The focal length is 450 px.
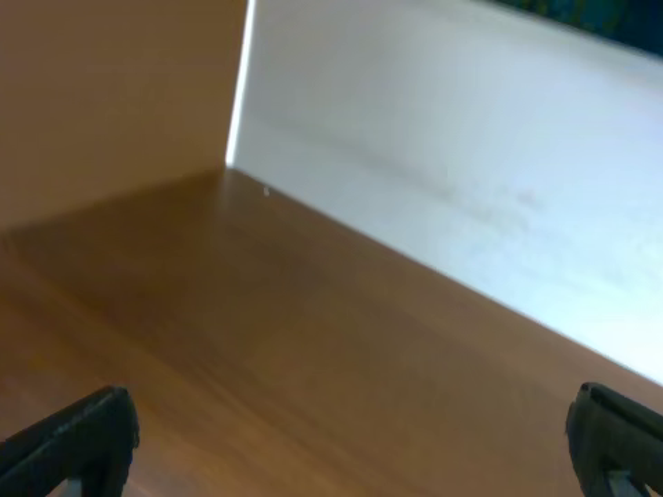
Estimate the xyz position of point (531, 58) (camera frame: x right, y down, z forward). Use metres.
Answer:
(0.262, -0.250, 0.570)

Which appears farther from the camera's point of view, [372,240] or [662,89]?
[372,240]

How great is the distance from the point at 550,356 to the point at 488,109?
1.177 feet

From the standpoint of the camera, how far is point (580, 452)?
8.8 centimetres

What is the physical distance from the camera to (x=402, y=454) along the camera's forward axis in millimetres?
416

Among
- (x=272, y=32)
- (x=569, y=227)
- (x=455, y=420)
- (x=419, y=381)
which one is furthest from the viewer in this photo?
(x=272, y=32)

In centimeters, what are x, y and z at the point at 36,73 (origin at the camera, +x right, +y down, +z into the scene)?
(-31.4, -18.7, 49.6)

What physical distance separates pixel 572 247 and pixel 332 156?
403mm

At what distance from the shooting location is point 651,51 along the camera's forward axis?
534 mm

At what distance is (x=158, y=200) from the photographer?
687 mm

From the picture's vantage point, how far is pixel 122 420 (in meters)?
0.093

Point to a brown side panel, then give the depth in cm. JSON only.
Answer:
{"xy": [69, 95], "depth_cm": 53.8}

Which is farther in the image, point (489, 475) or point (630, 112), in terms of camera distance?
point (630, 112)

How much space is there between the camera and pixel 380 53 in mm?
663

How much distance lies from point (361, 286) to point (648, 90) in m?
0.439

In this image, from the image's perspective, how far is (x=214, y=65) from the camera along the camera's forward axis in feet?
2.342

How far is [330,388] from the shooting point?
1.520 feet

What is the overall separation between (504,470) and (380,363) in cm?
16.6
